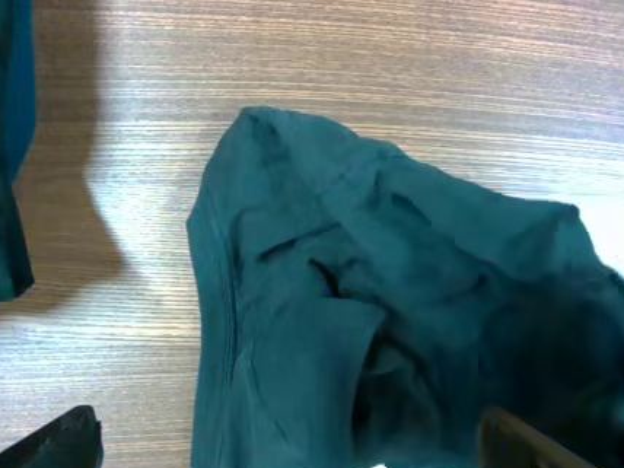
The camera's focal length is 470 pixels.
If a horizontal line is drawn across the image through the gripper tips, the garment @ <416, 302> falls above it.
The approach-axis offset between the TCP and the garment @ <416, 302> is 7.2 inches.
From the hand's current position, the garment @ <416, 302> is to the right.
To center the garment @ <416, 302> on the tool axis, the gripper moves 3.1 inches to the right and 3.2 inches down.
